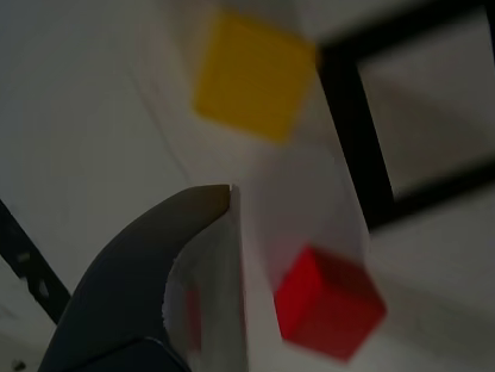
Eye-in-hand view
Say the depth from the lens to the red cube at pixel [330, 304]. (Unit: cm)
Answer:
About 24.0 centimetres from the camera.
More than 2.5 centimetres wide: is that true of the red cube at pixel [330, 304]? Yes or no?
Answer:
Yes.
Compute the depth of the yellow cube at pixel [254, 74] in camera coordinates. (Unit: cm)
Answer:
Close to 17.7 centimetres.
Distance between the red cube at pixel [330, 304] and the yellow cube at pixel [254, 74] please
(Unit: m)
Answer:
About 0.123 metres.
